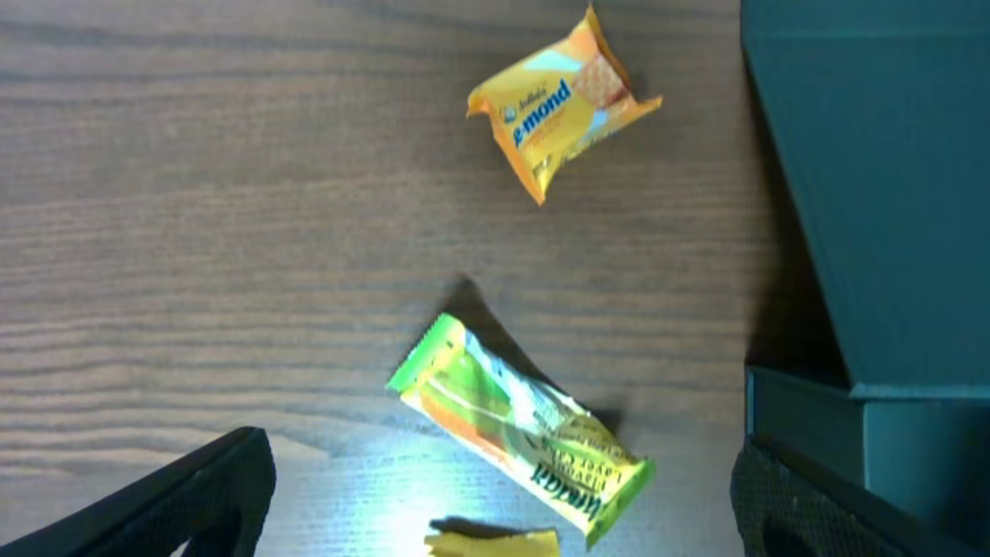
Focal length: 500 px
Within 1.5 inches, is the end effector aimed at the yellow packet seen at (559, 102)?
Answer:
No.
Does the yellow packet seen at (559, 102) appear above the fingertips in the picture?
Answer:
Yes.
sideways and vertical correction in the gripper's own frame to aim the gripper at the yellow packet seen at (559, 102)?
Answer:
The gripper should go 2.7 centimetres right and 4.4 centimetres up.
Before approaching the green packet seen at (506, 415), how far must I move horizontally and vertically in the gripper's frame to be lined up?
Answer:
In the gripper's own frame, pointing the fingers straight at the green packet seen at (506, 415) calls for a shift of 0.4 centimetres right and 8.4 centimetres down.
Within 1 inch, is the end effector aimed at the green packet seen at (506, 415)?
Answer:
No.
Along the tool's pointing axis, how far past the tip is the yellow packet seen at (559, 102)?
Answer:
It's 16.8 centimetres.
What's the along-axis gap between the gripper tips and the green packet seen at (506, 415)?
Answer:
Roughly 10.7 centimetres ahead of the tips.
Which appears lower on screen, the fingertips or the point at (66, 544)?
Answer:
The point at (66, 544) is lower in the image.
